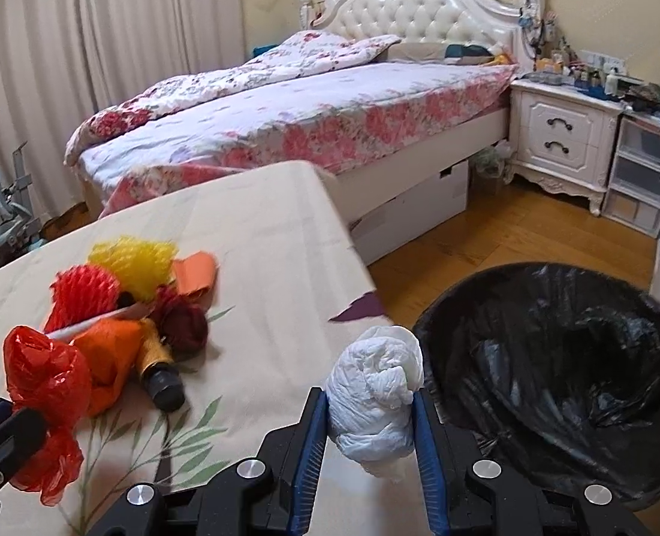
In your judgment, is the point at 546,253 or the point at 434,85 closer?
the point at 434,85

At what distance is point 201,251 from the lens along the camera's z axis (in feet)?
0.98

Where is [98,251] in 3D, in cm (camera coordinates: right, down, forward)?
(-19.1, -1.8, 26.2)

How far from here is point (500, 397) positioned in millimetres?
300

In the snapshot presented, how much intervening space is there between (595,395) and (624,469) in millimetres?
114

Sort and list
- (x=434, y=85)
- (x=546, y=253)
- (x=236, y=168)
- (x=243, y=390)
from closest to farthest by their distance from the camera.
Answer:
(x=243, y=390)
(x=236, y=168)
(x=434, y=85)
(x=546, y=253)

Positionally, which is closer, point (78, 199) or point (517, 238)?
point (517, 238)

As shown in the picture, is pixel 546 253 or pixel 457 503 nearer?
pixel 457 503

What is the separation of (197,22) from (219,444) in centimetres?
334.3

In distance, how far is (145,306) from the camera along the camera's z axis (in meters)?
0.21

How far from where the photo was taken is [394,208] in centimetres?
126.3

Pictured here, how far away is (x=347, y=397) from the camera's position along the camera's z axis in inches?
4.34

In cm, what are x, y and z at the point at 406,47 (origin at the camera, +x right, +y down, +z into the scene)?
(38.8, -125.6, 178.8)

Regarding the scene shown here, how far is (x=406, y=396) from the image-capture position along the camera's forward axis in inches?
4.20

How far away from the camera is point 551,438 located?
23.6 centimetres

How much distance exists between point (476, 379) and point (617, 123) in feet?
5.21

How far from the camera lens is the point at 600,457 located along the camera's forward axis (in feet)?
0.70

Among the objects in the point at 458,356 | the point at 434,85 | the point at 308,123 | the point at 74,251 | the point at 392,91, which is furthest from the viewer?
the point at 434,85

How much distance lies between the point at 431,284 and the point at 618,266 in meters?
0.80

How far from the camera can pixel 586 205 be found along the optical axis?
1506 millimetres

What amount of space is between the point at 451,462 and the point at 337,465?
8.9cm

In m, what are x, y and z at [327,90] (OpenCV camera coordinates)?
(-0.020, -0.575, 1.097)

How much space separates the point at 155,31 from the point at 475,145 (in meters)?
2.58
